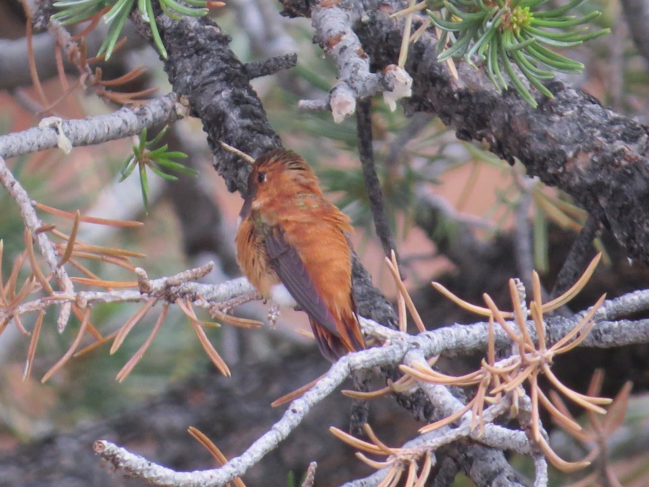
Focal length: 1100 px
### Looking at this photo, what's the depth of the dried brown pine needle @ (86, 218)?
roughly 30.2 cm

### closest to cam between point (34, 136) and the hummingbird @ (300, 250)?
point (34, 136)

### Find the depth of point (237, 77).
roughly 33.3 cm

